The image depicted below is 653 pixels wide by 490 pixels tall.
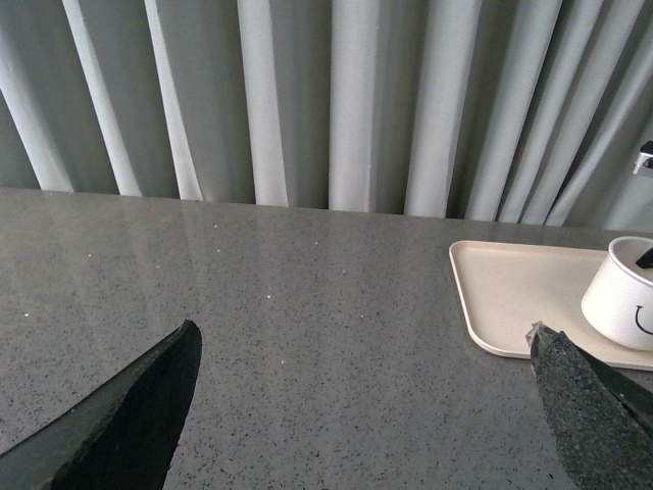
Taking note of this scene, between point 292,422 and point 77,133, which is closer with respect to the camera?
point 292,422

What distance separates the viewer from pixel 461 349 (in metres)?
0.42

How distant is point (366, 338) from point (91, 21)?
1.857ft

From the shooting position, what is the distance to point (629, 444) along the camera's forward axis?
0.230ft

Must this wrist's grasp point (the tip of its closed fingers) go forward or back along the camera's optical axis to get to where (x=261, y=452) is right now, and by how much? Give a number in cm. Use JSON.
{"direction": "forward", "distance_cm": 22.0}

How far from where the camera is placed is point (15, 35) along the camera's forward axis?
0.60m

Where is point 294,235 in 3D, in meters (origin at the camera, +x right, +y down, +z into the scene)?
(-0.048, -0.024, 0.625)

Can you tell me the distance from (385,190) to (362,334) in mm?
320

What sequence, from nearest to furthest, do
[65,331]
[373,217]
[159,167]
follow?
1. [65,331]
2. [373,217]
3. [159,167]

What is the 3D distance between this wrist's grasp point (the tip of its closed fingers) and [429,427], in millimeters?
286

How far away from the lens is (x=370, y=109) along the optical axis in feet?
1.92

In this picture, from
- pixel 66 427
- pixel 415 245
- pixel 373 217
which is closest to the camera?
pixel 66 427

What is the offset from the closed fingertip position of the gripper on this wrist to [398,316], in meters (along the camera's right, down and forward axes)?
(0.074, 0.054, 0.364)

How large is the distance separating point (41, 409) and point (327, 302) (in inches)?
11.57

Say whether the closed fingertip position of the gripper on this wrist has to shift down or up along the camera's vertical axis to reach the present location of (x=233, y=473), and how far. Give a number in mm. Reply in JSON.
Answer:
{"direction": "down", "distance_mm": 148}

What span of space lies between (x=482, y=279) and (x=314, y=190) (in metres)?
0.32

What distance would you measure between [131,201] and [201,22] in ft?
1.06

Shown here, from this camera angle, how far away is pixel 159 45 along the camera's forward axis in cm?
55.1

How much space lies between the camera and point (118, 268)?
1.767 ft

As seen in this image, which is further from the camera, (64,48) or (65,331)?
(64,48)

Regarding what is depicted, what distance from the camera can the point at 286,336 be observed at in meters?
0.43

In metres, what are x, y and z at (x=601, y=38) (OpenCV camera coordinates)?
(0.345, -0.266, 0.504)

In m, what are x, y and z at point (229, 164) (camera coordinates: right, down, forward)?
(-0.169, -0.151, 0.710)

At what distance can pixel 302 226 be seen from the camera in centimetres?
65.1

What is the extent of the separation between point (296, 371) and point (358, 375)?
6.0 centimetres

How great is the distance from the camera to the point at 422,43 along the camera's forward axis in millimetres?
553

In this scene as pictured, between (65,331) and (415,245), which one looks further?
(415,245)
